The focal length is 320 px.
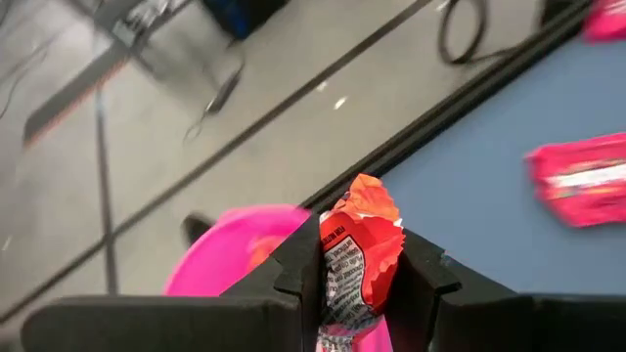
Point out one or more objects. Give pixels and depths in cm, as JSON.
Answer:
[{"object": "red candy", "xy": [353, 263], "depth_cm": 7.9}, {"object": "pink basket", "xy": [229, 263], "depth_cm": 23.4}]

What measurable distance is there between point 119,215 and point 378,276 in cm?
208.1

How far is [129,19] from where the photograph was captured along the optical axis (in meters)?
2.141

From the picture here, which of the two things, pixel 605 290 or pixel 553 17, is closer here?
pixel 605 290

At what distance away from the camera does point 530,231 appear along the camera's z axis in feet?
0.809

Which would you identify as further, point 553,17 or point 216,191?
point 216,191

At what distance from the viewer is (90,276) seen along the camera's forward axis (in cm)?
167.5

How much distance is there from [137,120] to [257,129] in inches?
42.32

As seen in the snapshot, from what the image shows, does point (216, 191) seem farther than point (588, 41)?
Yes

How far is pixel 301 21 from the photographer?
2003mm

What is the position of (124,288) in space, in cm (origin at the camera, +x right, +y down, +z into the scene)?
(-93.5, 53.9, 153.9)

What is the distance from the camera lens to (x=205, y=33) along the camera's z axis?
2.393 metres

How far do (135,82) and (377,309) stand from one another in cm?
289.2

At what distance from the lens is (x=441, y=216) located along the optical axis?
278 mm

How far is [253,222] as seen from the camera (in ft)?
0.724

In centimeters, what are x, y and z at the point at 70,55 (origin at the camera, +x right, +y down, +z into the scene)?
(-249.3, -126.2, 319.3)

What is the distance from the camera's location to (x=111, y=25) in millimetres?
2012

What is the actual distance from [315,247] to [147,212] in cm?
189.6
